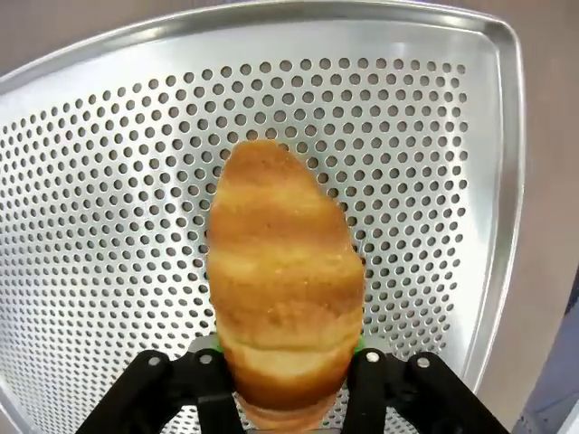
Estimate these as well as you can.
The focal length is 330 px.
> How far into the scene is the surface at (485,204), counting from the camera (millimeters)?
Roughly 147 mm.
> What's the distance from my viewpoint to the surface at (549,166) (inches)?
Roughly 5.6 in.
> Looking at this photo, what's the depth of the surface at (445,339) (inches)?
Roughly 6.8 in.
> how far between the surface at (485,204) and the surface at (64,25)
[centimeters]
Roughly 23.2 cm.
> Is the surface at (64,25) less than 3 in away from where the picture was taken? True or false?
False.
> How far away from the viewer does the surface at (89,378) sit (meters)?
Roughly 0.174 m.
